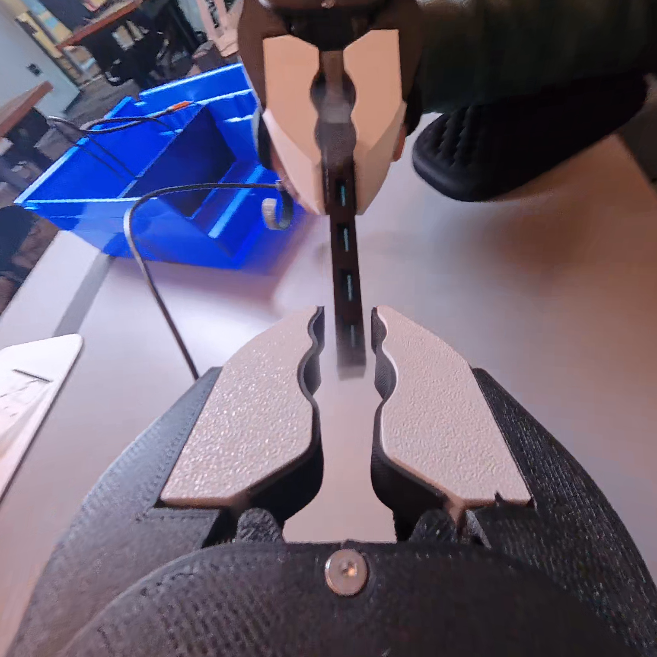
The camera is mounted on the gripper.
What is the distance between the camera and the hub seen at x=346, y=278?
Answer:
About 0.142 m
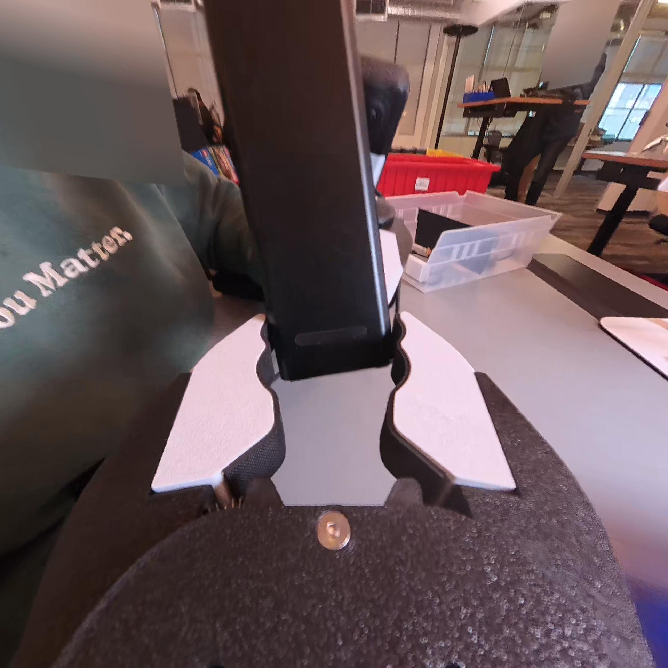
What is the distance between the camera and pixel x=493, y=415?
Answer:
About 0.076 m
